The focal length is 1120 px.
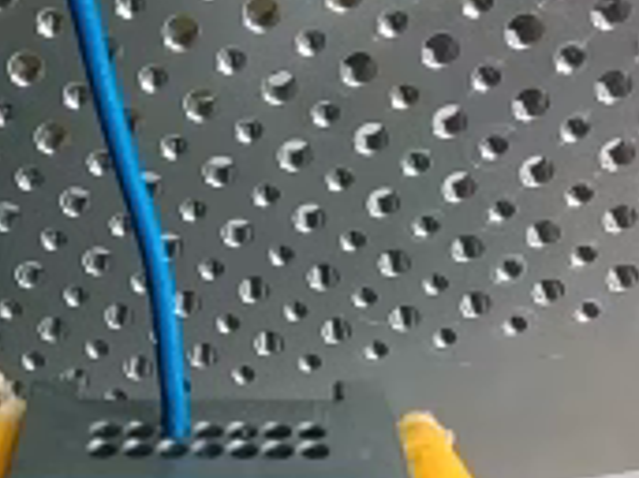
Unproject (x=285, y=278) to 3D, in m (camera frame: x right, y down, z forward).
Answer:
(-0.009, 0.011, 0.318)

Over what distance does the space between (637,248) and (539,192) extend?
1.36 inches

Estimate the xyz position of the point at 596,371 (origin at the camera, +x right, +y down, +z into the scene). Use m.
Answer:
(0.082, 0.040, 0.346)

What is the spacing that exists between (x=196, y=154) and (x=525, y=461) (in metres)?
0.152

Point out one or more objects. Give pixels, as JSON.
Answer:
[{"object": "dark perforated connector block", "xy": [203, 457]}, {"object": "thin blue cable", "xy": [121, 121]}]

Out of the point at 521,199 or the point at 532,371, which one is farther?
the point at 532,371

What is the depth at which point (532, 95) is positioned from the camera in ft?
0.970

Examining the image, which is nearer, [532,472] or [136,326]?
[136,326]

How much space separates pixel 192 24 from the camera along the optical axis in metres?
0.277

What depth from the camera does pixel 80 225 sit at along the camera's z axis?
302 mm

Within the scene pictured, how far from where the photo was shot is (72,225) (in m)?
0.302

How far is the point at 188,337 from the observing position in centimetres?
32.7

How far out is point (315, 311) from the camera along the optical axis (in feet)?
1.066

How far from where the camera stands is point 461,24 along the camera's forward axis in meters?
0.280

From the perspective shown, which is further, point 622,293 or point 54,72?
point 622,293

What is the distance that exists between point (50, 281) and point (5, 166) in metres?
0.039

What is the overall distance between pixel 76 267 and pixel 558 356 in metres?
0.144

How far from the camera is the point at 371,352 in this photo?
1.111 feet
